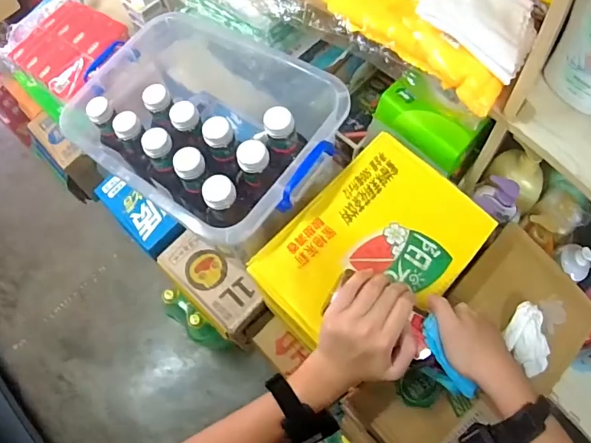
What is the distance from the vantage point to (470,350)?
0.450 m

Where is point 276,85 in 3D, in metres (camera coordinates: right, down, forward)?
(-0.030, -0.256, 0.868)

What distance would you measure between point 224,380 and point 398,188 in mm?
1088

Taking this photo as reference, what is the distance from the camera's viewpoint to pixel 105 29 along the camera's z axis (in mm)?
967

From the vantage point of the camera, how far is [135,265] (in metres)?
1.634

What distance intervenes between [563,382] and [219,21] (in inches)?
39.88

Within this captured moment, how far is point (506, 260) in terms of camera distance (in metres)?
0.599

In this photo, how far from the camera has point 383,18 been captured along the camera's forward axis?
58.1cm

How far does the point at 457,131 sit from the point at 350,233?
0.241 metres

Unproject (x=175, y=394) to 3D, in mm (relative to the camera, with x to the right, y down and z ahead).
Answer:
(-370, 575, 1437)

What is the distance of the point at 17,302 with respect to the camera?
1.534 m

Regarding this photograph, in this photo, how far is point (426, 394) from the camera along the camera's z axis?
54.4 centimetres

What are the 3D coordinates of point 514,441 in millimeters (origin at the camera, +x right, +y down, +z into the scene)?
(240, 221, 411)

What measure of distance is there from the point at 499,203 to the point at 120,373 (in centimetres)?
132.4

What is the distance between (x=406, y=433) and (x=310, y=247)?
0.272 m

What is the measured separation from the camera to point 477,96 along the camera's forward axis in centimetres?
53.3

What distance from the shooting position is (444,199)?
59.0 centimetres

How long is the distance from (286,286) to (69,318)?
125.7cm
